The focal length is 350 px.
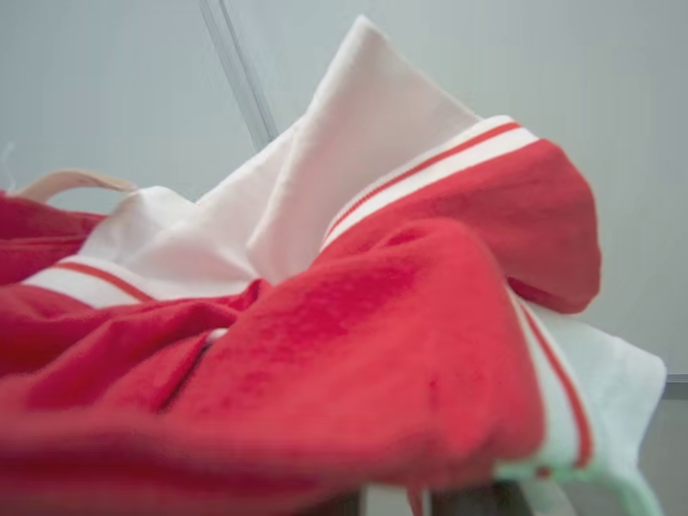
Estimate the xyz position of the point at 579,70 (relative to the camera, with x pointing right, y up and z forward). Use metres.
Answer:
(0.421, 0.338, 0.577)

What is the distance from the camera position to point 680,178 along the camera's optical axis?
0.542 m

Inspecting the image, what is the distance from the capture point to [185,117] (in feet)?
2.983

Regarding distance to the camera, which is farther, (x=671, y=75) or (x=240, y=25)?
(x=240, y=25)

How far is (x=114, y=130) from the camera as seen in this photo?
3.122 feet

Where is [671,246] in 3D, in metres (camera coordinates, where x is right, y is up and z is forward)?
(0.610, 0.022, 0.580)

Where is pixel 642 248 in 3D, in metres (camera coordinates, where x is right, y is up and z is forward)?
(0.573, 0.018, 0.609)

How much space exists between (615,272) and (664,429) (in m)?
0.333

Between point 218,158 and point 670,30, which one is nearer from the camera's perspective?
point 670,30

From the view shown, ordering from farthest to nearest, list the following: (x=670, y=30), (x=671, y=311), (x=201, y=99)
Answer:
(x=201, y=99) > (x=671, y=311) > (x=670, y=30)

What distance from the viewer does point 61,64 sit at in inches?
37.02

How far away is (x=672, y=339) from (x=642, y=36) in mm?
570

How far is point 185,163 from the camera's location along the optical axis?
94.9 centimetres

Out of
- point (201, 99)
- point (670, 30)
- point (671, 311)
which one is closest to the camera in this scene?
point (670, 30)

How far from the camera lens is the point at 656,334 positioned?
63.9cm

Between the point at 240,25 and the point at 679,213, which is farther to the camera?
the point at 240,25

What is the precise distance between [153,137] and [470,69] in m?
0.788

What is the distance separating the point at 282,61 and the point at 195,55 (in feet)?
0.657

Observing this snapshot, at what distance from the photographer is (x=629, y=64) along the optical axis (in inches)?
21.00

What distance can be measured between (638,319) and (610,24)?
22.05 inches

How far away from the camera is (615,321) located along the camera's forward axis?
67.8 centimetres

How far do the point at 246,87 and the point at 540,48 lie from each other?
0.668 m

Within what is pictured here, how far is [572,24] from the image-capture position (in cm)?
55.9
